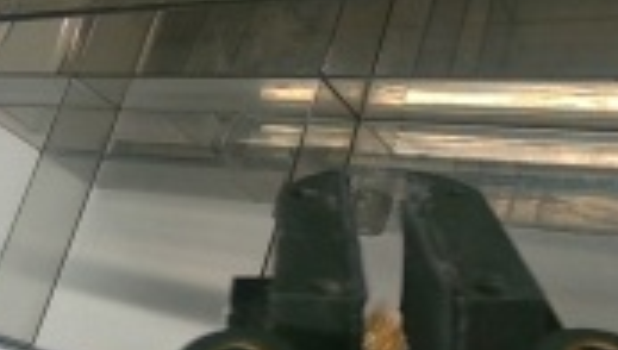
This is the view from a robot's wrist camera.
depth from camera for point (562, 244)
~20.4 centimetres
So which is further, point (601, 219) or point (162, 319)?
point (162, 319)
How far away does point (319, 333) sit from the point where this was shot?
~7.1 centimetres
Is point (119, 223) in excess of 10 centimetres from the lens? Answer yes or no.
yes
Give me the depth of point (498, 326).
~6.9 centimetres
Estimate depth: point (87, 276).
~28.3 centimetres
